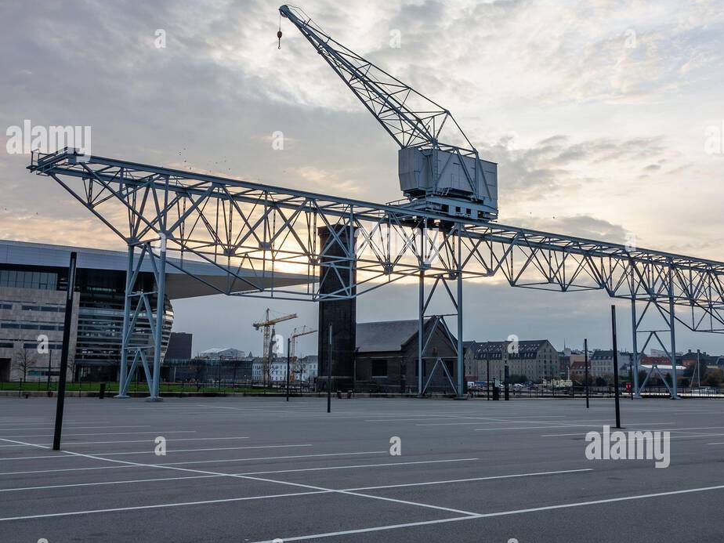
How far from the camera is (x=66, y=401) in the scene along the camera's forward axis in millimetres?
43535

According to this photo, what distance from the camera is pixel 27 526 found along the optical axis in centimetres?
755

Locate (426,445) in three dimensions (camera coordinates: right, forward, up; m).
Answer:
(1.50, 16.87, -4.03)

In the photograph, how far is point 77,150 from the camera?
36996mm

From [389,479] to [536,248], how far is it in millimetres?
46100

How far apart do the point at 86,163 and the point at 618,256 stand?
41003 millimetres

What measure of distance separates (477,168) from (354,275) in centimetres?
1348

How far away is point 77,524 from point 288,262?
3690cm

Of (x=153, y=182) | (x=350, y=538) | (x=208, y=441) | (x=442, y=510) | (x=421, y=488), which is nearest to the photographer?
(x=350, y=538)

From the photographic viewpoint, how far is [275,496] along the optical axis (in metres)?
9.46

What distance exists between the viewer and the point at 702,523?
7718mm

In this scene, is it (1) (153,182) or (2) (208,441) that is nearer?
(2) (208,441)

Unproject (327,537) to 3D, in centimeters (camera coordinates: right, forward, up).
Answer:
(-32, 699, -254)

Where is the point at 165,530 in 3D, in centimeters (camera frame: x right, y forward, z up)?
(-194, 734, -257)

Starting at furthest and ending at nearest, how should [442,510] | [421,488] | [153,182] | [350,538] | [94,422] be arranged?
[153,182] > [94,422] > [421,488] > [442,510] > [350,538]

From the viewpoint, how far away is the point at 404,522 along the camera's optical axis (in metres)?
7.77

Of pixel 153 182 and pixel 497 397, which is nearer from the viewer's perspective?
pixel 153 182

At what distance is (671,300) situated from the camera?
61.7 metres

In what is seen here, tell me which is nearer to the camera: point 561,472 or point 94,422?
point 561,472

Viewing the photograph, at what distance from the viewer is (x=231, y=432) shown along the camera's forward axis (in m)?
20.4

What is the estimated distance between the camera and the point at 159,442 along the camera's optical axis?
16614mm

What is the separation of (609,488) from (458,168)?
44781 mm

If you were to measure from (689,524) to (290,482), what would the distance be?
554 cm
